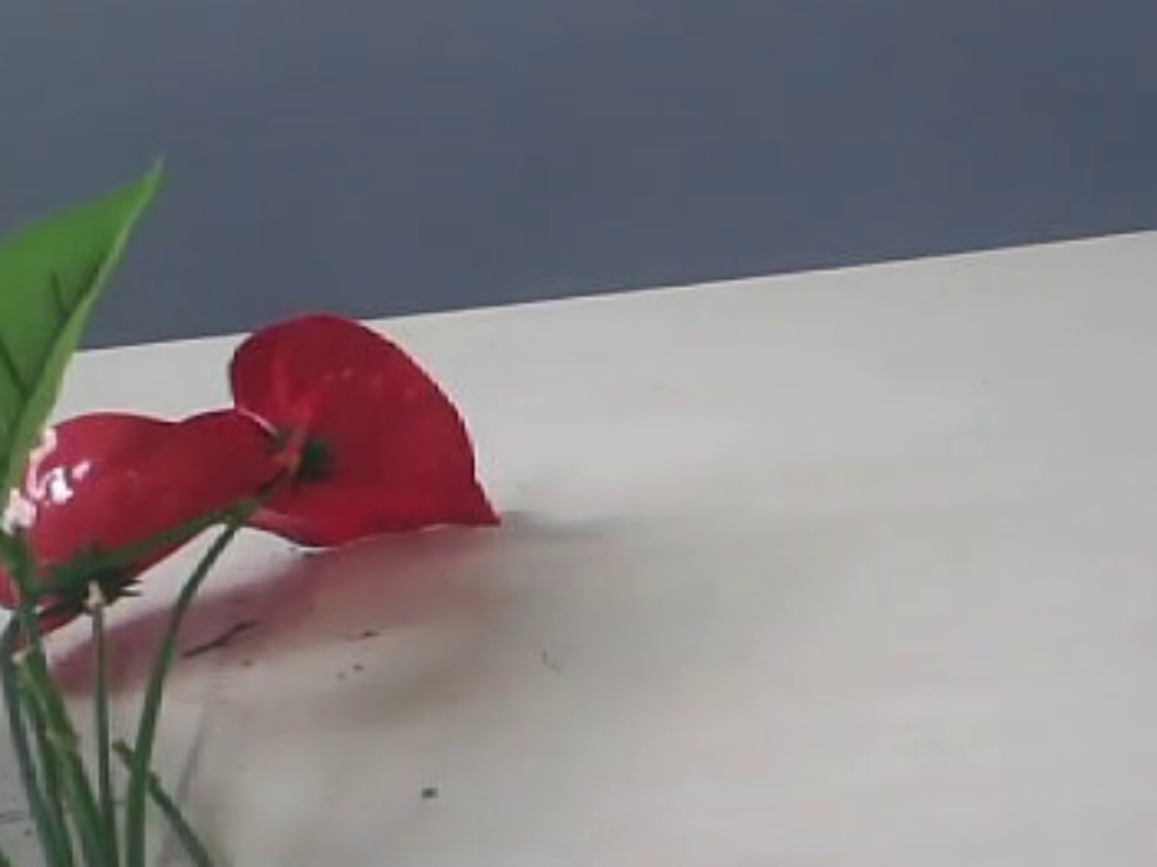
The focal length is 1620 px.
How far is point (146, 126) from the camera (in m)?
0.89
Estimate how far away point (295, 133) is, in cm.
90.5
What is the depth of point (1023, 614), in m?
0.46
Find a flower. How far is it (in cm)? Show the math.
Position in the image: (374, 440)
Edges: (340, 317), (377, 531)
Size in the image = sqrt((377 - 340)**2 + (531 - 317)**2) = 217 px
Physical size ~ 6.8 cm
Depth = focal length * physical size / size in the image = 1620 * 6.8 / 217 = 50.8 cm
